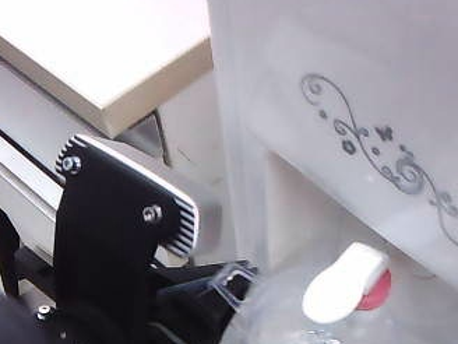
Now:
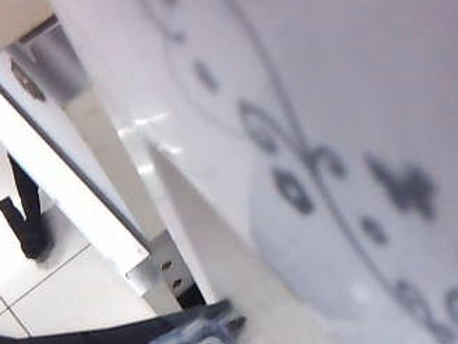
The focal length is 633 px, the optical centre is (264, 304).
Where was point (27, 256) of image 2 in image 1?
hidden
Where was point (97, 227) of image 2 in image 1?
hidden
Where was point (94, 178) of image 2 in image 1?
hidden
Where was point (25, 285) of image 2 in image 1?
out of view
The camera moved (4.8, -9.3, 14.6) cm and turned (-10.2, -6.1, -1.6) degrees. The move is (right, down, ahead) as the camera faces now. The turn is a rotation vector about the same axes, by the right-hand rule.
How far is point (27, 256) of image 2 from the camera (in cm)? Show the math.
Same point in image 1: hidden, so can't triangulate
Depth ~ 112.0 cm
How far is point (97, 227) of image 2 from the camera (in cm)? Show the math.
Same point in image 1: hidden, so can't triangulate
Depth ~ 40.9 cm
